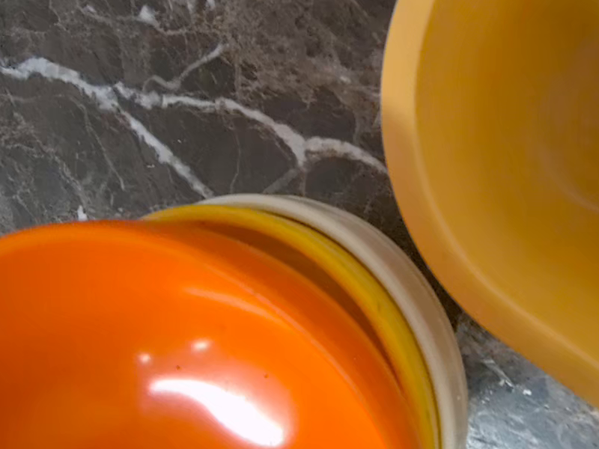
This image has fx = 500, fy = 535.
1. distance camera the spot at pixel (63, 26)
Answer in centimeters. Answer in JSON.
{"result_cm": 26.5}
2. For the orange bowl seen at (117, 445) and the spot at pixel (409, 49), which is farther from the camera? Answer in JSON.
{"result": "orange bowl seen at (117, 445)"}
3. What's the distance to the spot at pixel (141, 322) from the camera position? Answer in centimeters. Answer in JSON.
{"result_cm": 12.8}
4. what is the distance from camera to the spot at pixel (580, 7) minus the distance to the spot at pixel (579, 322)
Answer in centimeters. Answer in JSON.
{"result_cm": 4.0}
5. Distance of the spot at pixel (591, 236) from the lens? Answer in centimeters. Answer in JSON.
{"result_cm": 13.6}
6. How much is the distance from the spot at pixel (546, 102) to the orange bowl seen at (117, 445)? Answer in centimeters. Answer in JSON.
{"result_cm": 14.8}
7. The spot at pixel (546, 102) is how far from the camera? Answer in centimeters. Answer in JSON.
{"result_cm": 14.3}
